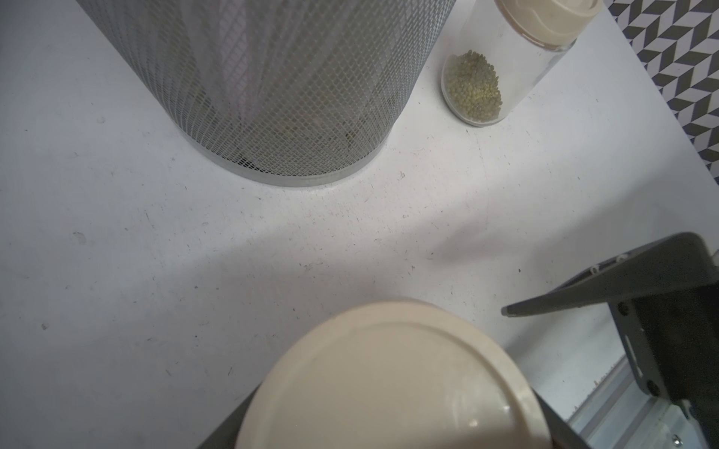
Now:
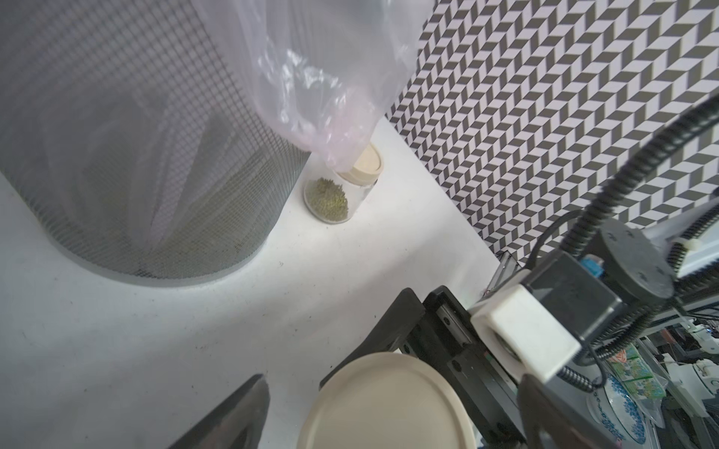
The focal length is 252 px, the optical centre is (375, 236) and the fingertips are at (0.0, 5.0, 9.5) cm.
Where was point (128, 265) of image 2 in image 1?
[223, 144]
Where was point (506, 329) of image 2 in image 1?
out of view
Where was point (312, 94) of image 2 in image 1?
out of view
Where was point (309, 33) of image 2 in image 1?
out of view
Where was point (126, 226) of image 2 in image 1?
[200, 74]
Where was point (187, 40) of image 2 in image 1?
out of view
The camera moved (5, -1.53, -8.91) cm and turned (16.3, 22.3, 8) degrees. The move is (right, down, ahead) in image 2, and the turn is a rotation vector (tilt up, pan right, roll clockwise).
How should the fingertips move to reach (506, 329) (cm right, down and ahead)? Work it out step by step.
In image 1: out of view, so can't triangulate
Depth ≈ 10.1 cm
Right of the camera ≈ 5.2 cm
Down from the camera ≈ 3.5 cm
From the fingertips = (right, down, depth) - fingertips = (5.2, 3.5, 10.1) - (0.0, 5.0, 9.5) = (5.2, -1.5, 0.6) cm
Between the fingers? no
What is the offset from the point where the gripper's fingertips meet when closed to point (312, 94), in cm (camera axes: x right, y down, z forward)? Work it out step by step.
In image 1: out of view, so can't triangulate
Depth ≈ 12.4 cm
Right of the camera ≈ -3.1 cm
Down from the camera ≈ -6.6 cm
From the fingertips = (right, down, depth) - fingertips = (-3.1, -6.6, 12.4) - (0.0, 5.0, 9.5) = (-3.1, -11.6, 2.9) cm
Between the fingers? no
